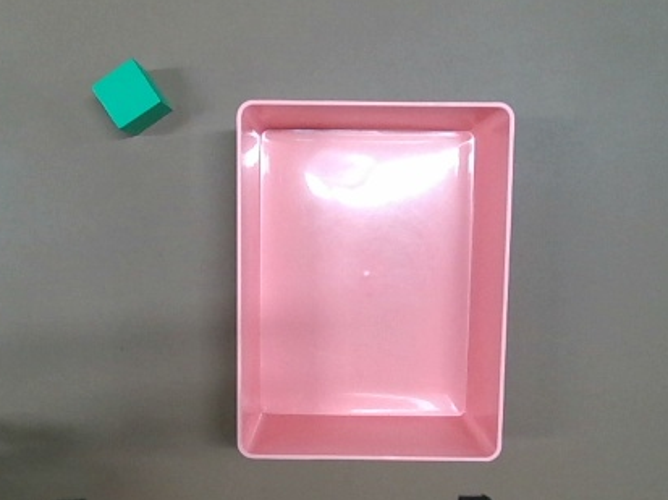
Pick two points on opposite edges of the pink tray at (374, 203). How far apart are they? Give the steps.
Physical size ≈ 32.4 cm
Opposite edges: (371, 458), (376, 102)
Size in pixels = sqrt((376 - 371)^2 + (458 - 102)^2) = 356 px
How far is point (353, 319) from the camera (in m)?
0.655
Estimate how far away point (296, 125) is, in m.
0.618
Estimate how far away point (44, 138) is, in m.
0.643
